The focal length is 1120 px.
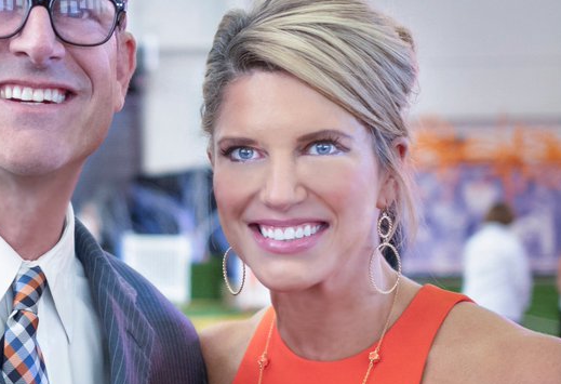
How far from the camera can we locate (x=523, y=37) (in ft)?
52.8

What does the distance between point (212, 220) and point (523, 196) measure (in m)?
5.65

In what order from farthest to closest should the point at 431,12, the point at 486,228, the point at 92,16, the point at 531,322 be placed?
the point at 431,12, the point at 531,322, the point at 486,228, the point at 92,16

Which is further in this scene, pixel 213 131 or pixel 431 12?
pixel 431 12

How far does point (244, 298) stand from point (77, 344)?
1122 cm

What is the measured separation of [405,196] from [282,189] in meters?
0.29

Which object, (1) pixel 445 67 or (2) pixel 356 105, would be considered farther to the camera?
(1) pixel 445 67

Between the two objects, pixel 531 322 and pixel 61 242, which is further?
pixel 531 322

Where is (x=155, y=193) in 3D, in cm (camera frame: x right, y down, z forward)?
(-159, 1, 1417)

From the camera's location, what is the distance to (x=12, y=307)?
61.9 inches

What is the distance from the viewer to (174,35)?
581 inches

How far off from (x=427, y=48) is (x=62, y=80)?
14454 mm

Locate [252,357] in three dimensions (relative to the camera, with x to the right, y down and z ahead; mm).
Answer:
(-50, 296, 2000)

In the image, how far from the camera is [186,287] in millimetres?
13378

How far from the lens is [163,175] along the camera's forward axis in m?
14.1

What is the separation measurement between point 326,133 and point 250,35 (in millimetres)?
208

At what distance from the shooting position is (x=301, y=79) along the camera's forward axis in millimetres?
1746

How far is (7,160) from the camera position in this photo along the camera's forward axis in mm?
1554

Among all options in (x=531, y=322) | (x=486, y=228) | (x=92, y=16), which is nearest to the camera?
(x=92, y=16)

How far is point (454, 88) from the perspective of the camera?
52.9ft

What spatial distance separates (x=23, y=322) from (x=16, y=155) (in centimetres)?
24

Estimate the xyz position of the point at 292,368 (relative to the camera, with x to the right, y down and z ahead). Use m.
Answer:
(0.02, 0.30, 1.92)

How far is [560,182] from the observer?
57.3 ft
